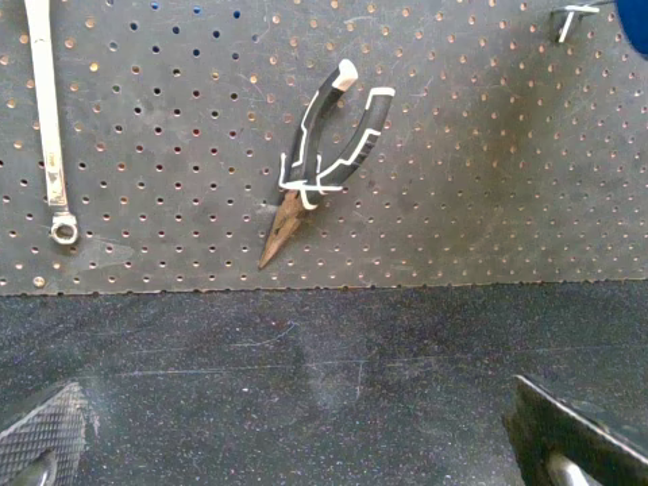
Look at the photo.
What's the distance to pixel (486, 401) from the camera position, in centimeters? 30.5
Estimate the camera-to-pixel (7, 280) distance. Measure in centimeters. 30.5
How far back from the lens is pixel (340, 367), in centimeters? 30.8
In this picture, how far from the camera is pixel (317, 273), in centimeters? 37.6
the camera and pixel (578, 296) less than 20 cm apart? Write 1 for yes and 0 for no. 0
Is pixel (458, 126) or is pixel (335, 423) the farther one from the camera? pixel (458, 126)
